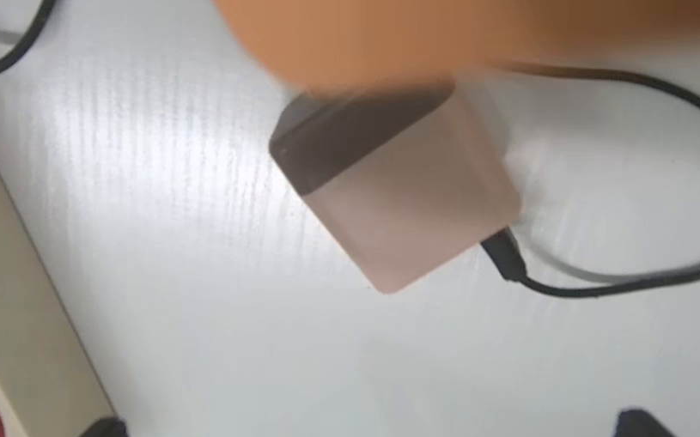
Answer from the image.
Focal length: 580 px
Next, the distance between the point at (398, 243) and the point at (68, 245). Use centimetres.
It's about 9.6 centimetres.
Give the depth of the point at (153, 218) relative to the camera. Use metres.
The depth is 0.163 metres.
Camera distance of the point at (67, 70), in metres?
It's 0.145 metres away.
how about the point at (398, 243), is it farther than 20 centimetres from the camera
no
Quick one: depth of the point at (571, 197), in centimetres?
15.5 centimetres, roughly.
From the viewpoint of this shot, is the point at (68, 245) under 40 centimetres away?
yes
